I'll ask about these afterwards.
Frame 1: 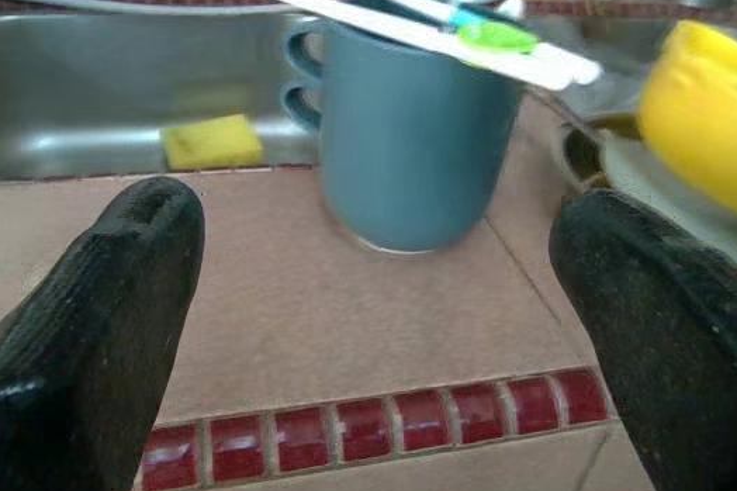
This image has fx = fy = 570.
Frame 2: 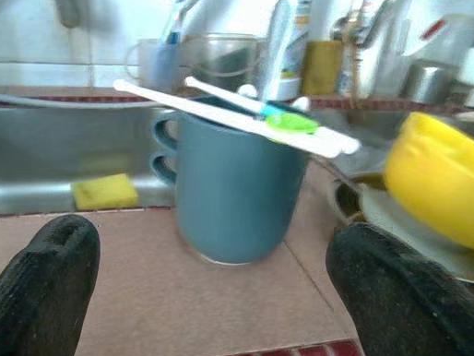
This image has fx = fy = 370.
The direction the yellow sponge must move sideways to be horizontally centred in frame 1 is right.
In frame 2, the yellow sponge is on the left.
